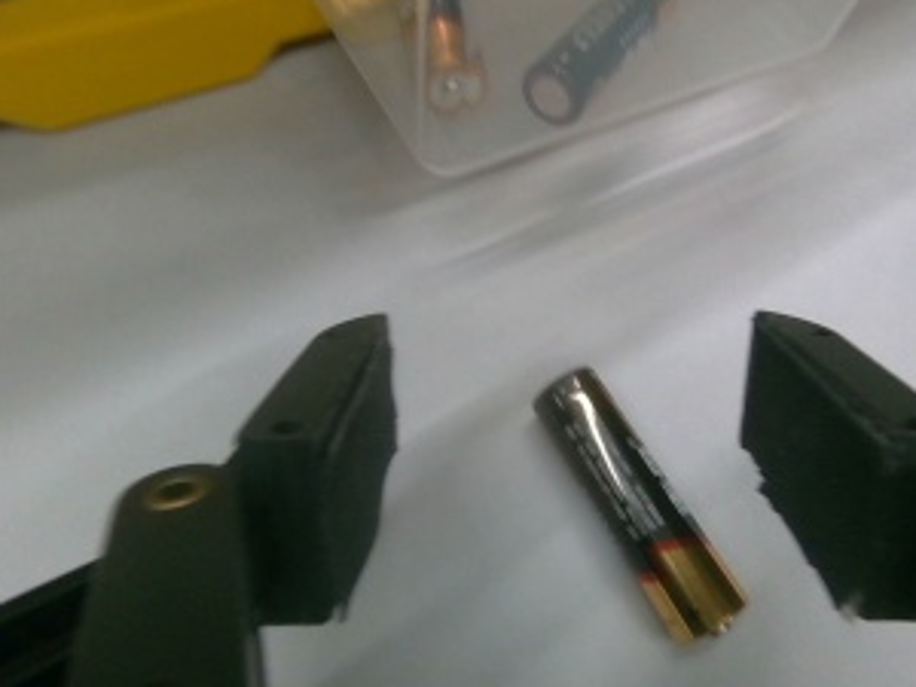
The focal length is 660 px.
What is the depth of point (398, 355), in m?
0.14
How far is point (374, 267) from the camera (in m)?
0.15
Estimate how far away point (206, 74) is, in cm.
16.0
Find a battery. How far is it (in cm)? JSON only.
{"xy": [639, 499], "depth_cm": 11.5}
